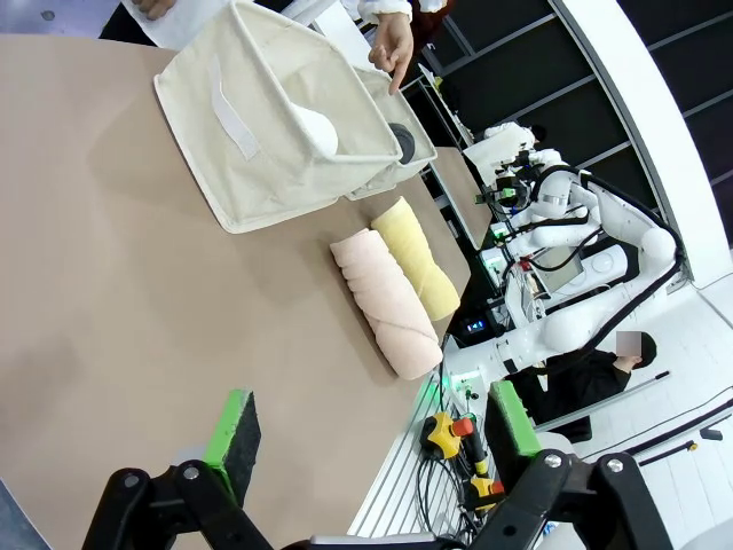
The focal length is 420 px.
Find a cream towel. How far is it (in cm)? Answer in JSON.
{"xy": [384, 300], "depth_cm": 54.4}
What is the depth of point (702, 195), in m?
3.287
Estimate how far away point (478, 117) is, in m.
4.136
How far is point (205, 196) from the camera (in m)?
0.402
